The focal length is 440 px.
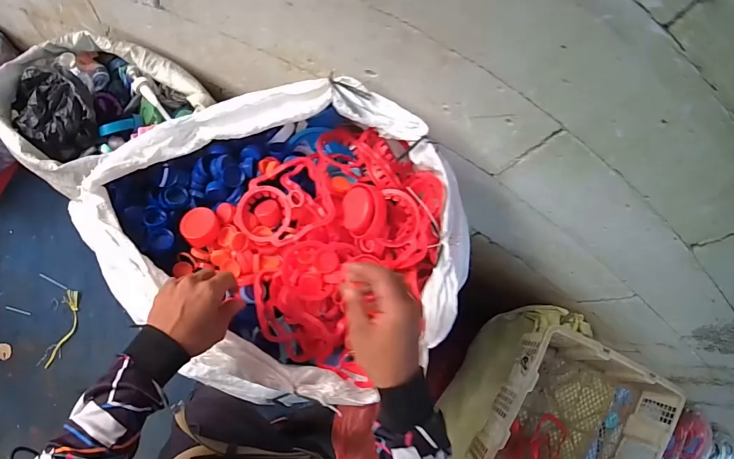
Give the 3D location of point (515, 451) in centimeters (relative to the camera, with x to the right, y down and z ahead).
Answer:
(36.2, 46.9, 83.8)

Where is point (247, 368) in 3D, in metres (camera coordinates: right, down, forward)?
(-0.134, 0.162, 0.472)

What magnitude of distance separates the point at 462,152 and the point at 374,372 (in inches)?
15.20

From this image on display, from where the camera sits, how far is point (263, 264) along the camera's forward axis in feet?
1.888

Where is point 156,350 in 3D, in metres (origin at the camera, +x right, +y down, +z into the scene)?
(-0.192, 0.115, 0.360)

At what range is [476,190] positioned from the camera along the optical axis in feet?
2.473

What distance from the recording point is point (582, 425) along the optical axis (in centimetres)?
89.4

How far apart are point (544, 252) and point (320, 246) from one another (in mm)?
491

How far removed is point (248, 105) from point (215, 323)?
31.1 cm

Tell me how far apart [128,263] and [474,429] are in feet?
2.641

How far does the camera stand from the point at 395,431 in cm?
38.4

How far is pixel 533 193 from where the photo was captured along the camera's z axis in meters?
0.665

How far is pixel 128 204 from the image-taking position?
524 mm

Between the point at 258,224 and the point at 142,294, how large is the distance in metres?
0.187

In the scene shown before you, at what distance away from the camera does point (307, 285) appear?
55.5 centimetres

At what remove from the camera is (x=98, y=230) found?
49.2cm

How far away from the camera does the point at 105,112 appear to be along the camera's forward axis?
2.265ft
